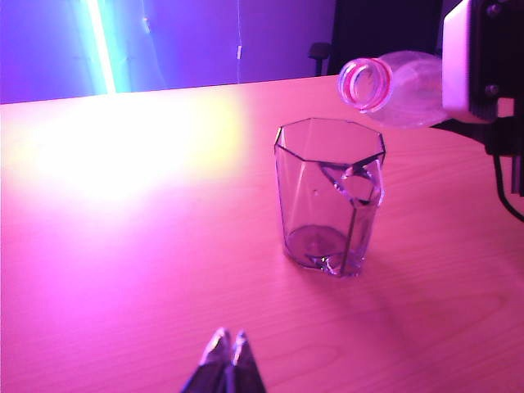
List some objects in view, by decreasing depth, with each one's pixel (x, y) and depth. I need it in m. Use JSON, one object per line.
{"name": "neon light tube", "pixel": [96, 19], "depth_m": 1.535}
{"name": "black office chair", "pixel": [319, 51], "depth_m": 1.531}
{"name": "clear glass cup", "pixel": [331, 191], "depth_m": 0.238}

